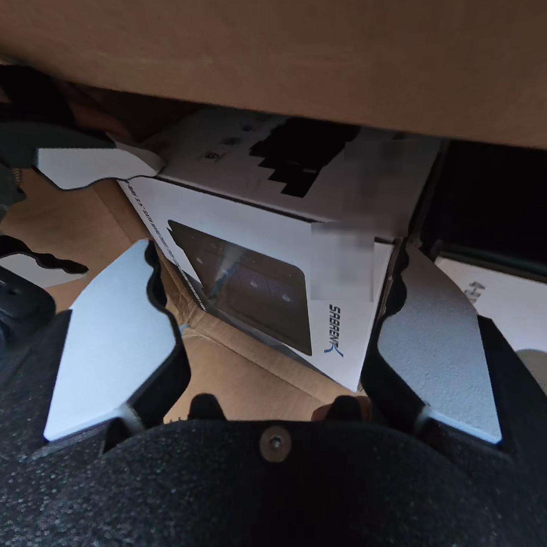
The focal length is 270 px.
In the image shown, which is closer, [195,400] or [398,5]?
[398,5]

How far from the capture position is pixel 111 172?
175 millimetres

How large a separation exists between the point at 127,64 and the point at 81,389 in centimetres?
11.2

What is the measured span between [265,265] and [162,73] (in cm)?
14.1

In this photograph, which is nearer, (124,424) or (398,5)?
(398,5)

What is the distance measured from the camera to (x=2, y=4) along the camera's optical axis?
8.7cm

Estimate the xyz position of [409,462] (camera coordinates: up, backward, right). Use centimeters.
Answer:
(-3.2, -4.9, 2.4)

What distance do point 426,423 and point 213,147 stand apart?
234 mm

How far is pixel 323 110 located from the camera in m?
0.08

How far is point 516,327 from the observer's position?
13.2 cm

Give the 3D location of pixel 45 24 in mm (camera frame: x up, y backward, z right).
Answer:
(88, -91, -80)

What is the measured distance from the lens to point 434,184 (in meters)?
0.16

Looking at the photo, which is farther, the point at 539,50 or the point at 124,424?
the point at 124,424

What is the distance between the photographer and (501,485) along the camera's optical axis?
49 mm

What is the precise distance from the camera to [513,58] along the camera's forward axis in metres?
0.04

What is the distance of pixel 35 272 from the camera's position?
189 mm

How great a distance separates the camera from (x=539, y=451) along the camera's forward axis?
5.3 centimetres

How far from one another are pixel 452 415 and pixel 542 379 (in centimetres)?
14.4

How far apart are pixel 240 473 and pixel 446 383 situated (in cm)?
5.0

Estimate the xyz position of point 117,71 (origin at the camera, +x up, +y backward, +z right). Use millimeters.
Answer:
(85, -109, -65)
